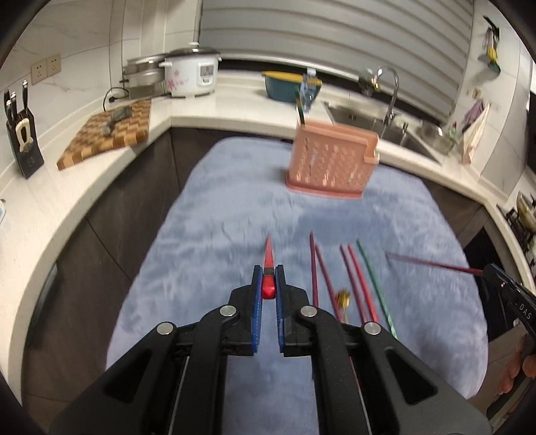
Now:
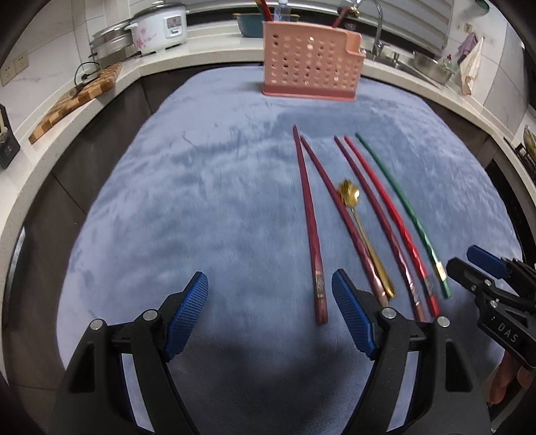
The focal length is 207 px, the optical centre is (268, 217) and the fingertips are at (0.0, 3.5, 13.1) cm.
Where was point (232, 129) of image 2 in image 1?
[263, 231]
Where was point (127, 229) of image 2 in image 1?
[186, 311]
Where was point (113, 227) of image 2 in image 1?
[172, 306]
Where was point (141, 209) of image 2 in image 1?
[196, 297]
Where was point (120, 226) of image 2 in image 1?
[179, 307]
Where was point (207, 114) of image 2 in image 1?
[241, 206]
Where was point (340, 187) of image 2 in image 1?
[338, 293]
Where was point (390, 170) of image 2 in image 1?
[377, 275]
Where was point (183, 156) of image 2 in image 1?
[224, 252]
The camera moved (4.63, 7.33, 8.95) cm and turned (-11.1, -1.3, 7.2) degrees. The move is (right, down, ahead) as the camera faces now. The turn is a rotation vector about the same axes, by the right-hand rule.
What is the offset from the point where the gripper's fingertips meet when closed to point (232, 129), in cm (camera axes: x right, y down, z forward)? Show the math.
Match in image 1: (263, 231)
Lens distortion: too large to triangulate
Depth ≈ 25.6 cm
Right of the camera ≈ -4.7 cm
Down from the camera ≈ -11.7 cm
Offset = (right, down, depth) - fingertips = (-4.7, -11.7, 25.6) - (0.0, 3.5, 13.1) = (-4.7, -15.2, 12.5) cm
Would closing now pinch that exact spot? no
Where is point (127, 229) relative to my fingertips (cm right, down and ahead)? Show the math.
Match in image 1: (186, 311)
Lens distortion: too large to triangulate
Depth ≈ 16.2 cm
Right of the camera ≈ -13.3 cm
Down from the camera ≈ 1.1 cm
Offset = (right, down, depth) - fingertips = (-13.3, 1.1, 16.2) - (0.0, 3.5, 13.1) = (-13.3, -2.4, 3.1) cm
Would closing now pinch that exact spot? no
